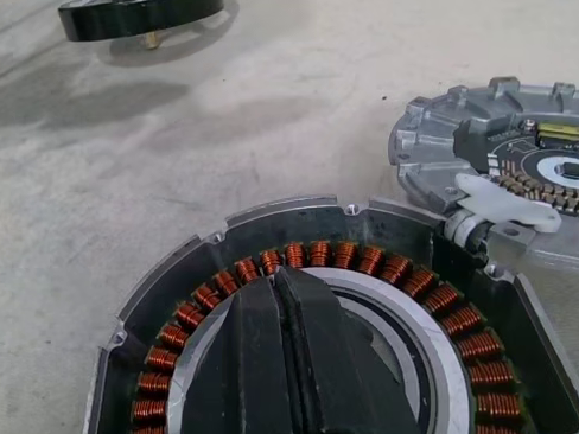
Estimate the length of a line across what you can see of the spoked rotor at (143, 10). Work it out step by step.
True span ≈ 7.3 cm
Endpoints: (58, 7), (216, 13)
Apparent span = sqrt((216 - 58)^2 + (13 - 7)^2) = 158 px
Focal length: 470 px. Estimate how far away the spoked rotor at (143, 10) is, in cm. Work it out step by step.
Distance = focal length * true span / apparent span = 470 * 7.3 / 158 = 21.7 cm
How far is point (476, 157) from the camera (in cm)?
12.7
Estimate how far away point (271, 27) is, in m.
0.23
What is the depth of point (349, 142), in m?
0.17
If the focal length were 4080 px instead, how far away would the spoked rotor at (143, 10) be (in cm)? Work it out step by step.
Distance = focal length * true span / apparent span = 4080 * 7.3 / 158 = 188.5 cm
